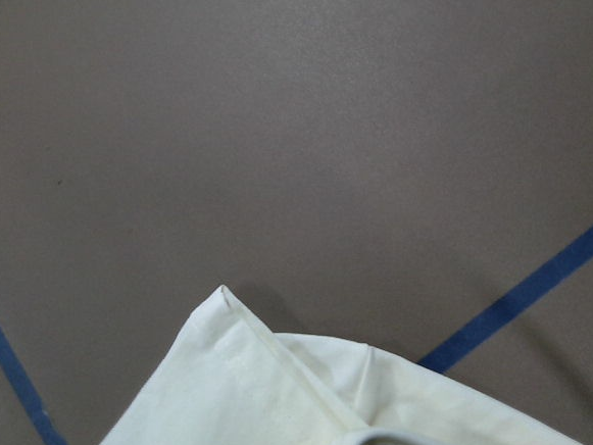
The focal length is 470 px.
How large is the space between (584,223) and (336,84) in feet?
0.418

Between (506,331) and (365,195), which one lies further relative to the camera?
(365,195)

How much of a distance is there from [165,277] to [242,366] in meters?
0.059

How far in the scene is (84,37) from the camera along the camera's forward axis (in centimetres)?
26.6

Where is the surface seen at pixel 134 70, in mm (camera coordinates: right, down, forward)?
(-87, -82, 256)

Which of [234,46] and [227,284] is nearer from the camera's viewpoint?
[227,284]

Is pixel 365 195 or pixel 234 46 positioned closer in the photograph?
pixel 365 195

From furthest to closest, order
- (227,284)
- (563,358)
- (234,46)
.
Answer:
(234,46)
(227,284)
(563,358)

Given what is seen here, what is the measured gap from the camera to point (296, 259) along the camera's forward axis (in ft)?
0.725

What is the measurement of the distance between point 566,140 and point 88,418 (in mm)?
256

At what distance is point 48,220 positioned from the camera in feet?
0.825

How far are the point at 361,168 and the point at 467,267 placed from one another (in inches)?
2.57

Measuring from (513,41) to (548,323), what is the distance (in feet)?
0.420

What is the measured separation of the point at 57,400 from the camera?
23.3 centimetres

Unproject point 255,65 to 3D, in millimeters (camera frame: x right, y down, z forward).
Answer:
(-21, -80, 242)

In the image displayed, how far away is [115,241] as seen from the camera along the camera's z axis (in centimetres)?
24.1

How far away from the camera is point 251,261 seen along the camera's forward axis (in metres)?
0.225

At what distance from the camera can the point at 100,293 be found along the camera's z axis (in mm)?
238

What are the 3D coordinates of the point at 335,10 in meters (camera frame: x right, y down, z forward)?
(0.020, -0.107, 0.238)

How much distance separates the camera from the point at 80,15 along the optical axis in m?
0.269

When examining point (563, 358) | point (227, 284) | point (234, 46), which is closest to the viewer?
point (563, 358)

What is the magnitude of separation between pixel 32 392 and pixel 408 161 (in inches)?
8.53

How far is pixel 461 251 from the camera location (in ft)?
0.676
